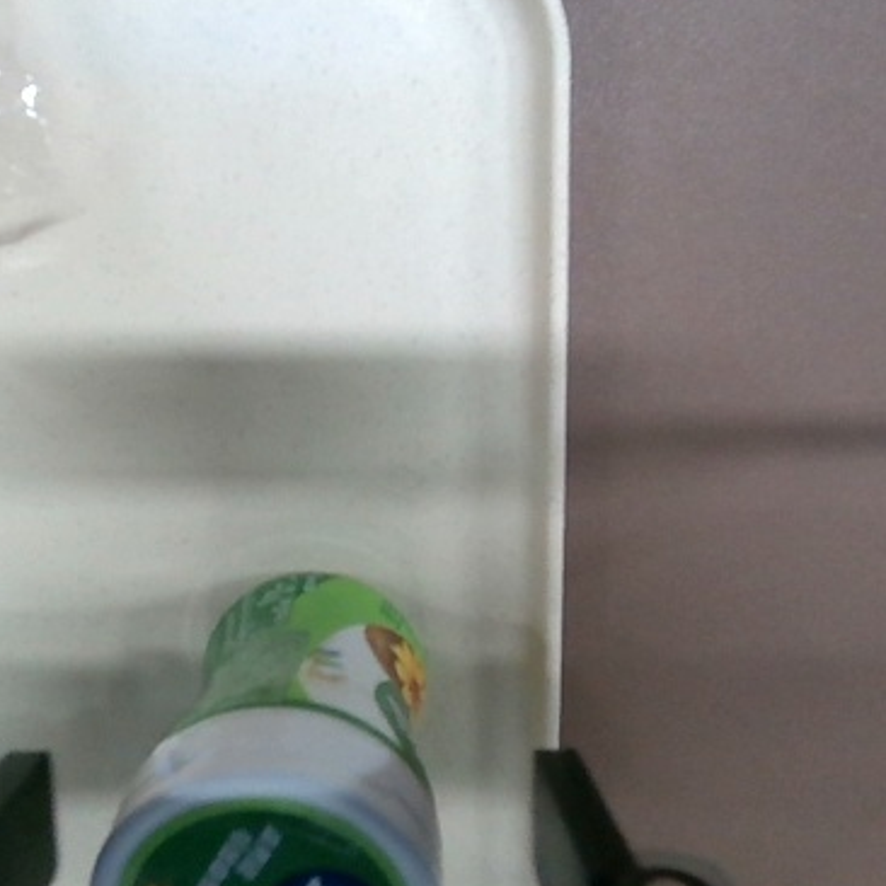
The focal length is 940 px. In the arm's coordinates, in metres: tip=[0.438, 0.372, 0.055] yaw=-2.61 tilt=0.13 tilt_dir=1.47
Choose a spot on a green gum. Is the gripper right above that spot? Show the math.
Green gum: pixel (277, 838)
Going straight down, the gripper lands at: (300, 769)
Error right in the picture ≈ 0.000 m
Error up in the picture ≈ 0.001 m
Picture right, in the arm's axes = (cos(yaw), sin(yaw)) = (cos(-2.61), sin(-2.61)) = (-0.862, -0.507)
Picture up, in the arm's axes = (-sin(yaw), cos(yaw)) = (0.507, -0.862)
Move = error right × picture right + error up × picture up = 0.000 × (-0.862, -0.507) + 0.001 × (0.507, -0.862) = (0.001, -0.001) m
Goal = tip + move = (0.438, 0.372) + (0.001, -0.001) = (0.439, 0.371) m
Length of the move = √(0.001² + (-0.001)²) = 0.001 m
Lined up (within 0.02 m)? 0.001 < 0.02, so yes
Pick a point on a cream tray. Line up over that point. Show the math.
Cream tray: pixel (303, 231)
Going straight down, the gripper lands at: (300, 769)
Error right in the picture ≈ -0.006 m
Error up in the picture ≈ 0.087 m
Picture right, in the arm's axes = (cos(yaw), sin(yaw)) = (cos(-2.61), sin(-2.61)) = (-0.862, -0.507)
Picture up, in the arm's axes = (-sin(yaw), cos(yaw)) = (0.507, -0.862)
Move = error right × picture right + error up × picture up = -0.006 × (-0.862, -0.507) + 0.087 × (0.507, -0.862) = (0.049, -0.072) m
Goal = tip + move = (0.438, 0.372) + (0.049, -0.072) = (0.487, 0.300) m
Length of the move = √(0.049² + (-0.072)²) = 0.087 m
Already lined up (within 0.02 m)? 0.087 ≥ 0.02, so no
